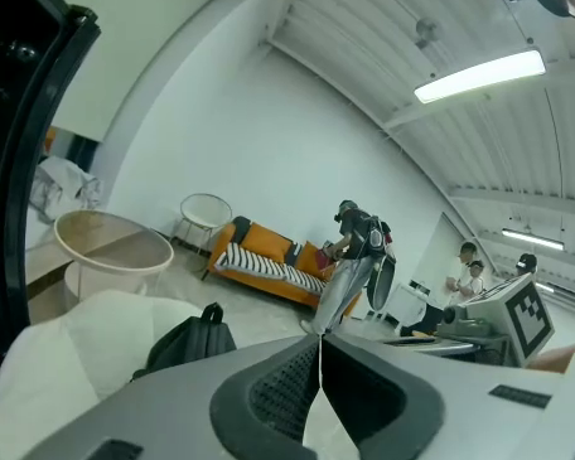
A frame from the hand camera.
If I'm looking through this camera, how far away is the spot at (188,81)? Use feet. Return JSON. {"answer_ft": 6.1}
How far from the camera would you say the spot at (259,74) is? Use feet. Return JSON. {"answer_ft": 6.8}
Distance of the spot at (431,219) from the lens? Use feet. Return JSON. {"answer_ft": 9.8}
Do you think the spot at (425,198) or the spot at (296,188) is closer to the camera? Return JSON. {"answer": "spot at (296,188)"}
